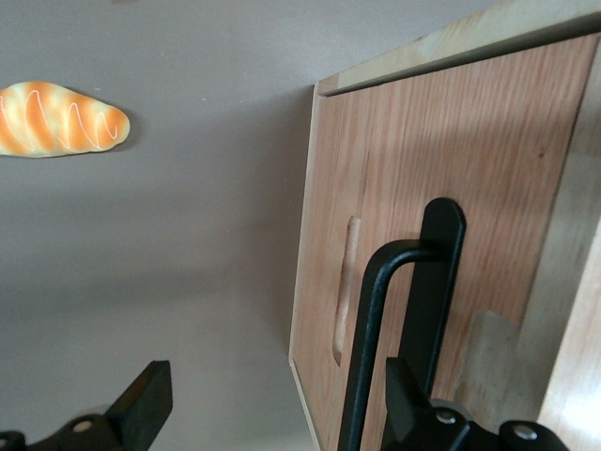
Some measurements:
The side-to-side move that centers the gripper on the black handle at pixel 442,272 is 7 cm to the right.
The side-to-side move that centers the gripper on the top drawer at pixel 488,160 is 8 cm to the right.
